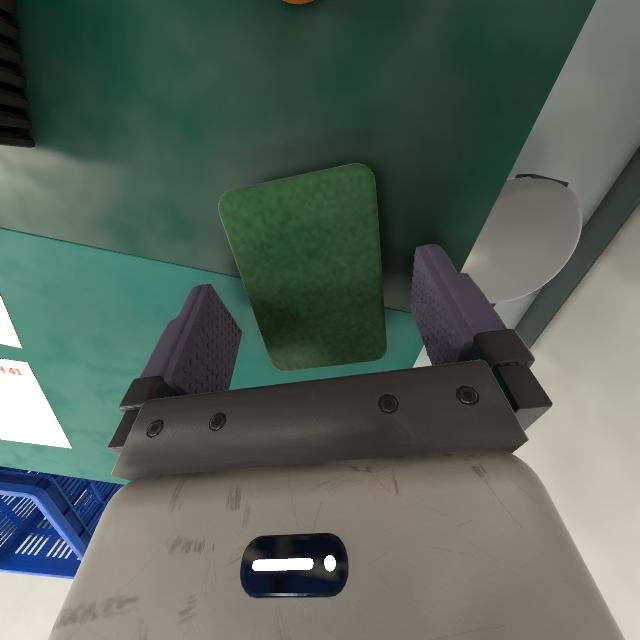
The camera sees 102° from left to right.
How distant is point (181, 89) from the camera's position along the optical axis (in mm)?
112

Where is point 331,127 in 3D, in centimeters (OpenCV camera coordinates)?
(0.5, -8.7, 11.6)

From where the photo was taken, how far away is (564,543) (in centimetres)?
4.1

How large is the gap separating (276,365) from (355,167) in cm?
10.3

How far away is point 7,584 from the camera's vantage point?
5.561ft

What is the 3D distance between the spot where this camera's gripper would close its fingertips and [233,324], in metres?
0.048

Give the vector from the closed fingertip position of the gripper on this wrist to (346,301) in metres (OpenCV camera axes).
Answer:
(0.015, 0.004, -0.007)

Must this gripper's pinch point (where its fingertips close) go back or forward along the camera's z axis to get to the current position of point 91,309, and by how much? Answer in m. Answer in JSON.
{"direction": "forward", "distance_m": 0.038}

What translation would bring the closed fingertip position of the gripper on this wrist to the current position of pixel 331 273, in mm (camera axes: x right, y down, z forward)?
(7, -9, -14)

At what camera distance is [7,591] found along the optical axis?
167.1 cm

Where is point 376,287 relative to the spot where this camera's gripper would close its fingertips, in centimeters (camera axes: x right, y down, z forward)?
(2.8, -0.3, -1.1)

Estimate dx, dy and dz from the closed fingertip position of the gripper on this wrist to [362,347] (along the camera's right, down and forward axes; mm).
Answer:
(24, 27, 5)

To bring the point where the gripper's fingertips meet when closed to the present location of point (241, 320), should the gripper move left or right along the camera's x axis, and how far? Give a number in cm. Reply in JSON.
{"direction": "left", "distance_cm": 4.9}

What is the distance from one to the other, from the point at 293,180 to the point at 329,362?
0.090 metres

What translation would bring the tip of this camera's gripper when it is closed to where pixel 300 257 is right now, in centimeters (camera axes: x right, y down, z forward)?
(-0.7, -1.5, -1.7)

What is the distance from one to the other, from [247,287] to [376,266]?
0.199 feet

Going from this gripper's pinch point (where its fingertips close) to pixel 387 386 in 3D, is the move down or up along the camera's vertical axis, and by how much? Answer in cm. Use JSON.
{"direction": "down", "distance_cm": 2.9}

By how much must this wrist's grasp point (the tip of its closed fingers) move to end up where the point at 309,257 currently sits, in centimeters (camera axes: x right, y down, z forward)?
(-0.3, -1.5, -1.7)

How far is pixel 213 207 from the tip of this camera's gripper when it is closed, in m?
0.071

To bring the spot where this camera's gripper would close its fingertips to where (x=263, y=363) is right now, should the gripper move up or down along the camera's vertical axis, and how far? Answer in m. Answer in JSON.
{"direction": "down", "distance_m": 0.044}
